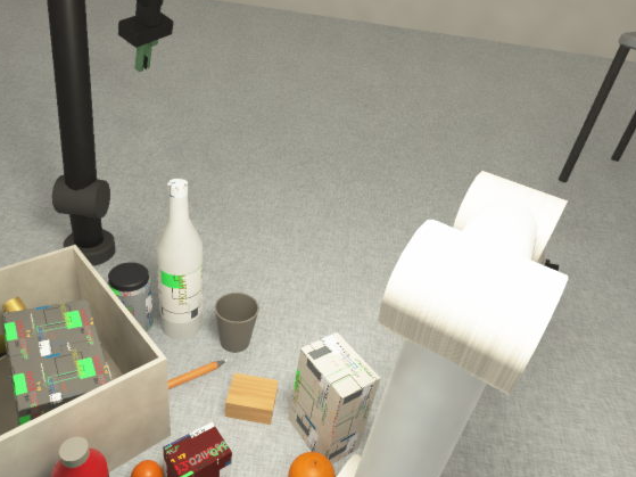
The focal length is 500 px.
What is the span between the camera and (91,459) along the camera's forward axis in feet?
1.833

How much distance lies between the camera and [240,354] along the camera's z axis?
886mm

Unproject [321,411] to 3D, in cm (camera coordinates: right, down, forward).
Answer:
(0.5, 24.0, 69.4)

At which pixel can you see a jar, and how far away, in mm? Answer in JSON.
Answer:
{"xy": [133, 290], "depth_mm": 823}

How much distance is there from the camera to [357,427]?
2.362 ft

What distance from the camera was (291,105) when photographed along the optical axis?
1957 millimetres

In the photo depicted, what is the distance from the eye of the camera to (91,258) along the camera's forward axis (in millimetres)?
1008

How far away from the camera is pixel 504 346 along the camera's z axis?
33.6cm

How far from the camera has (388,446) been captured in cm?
44.4

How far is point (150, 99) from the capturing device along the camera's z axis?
182.0 centimetres

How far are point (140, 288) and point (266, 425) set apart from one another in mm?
307

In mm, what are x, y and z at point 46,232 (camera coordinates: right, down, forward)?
(-611, -13, 1092)

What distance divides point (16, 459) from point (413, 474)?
17.32 inches

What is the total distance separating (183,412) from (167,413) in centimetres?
7.1
